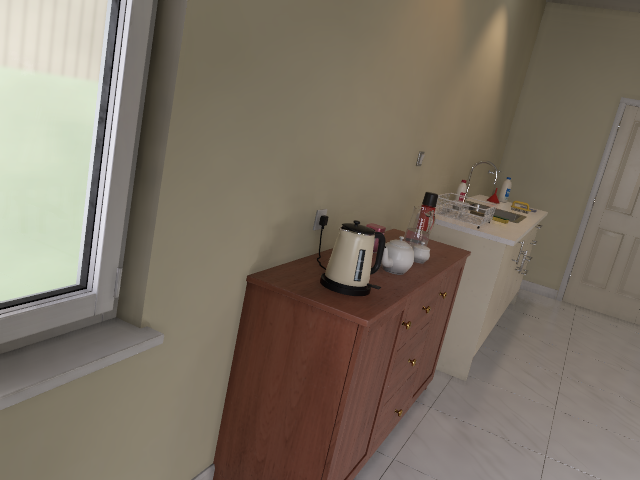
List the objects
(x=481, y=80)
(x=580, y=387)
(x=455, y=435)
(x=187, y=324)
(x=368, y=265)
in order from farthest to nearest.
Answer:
(x=481, y=80)
(x=580, y=387)
(x=455, y=435)
(x=368, y=265)
(x=187, y=324)

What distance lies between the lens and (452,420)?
2.979 metres

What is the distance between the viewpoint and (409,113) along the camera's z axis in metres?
2.912

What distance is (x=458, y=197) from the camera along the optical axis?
13.034 ft

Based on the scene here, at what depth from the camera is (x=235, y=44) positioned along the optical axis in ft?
4.954

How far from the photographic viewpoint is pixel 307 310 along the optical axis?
183.7cm

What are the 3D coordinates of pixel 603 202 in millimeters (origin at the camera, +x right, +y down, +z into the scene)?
(2748, -363, 5534)

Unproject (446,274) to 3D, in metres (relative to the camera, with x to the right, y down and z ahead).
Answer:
(0.597, 0.163, 2.694)

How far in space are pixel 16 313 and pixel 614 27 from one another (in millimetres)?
5724

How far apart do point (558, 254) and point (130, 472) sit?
5.099 metres

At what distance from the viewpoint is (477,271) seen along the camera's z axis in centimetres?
336.4

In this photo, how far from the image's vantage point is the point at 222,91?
1.519 metres

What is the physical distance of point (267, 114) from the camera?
174.5 cm

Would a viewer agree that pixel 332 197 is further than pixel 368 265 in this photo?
Yes

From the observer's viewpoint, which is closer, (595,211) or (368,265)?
(368,265)

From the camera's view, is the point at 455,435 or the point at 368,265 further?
the point at 455,435

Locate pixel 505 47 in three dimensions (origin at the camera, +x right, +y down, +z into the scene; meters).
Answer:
(1.458, -1.513, 4.487)

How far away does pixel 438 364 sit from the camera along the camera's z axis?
3541mm

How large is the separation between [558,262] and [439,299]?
3.533m

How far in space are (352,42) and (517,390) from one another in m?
2.424

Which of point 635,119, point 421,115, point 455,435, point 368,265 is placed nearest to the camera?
point 368,265

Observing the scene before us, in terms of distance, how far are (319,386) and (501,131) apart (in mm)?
4232

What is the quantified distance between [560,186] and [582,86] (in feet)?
3.188
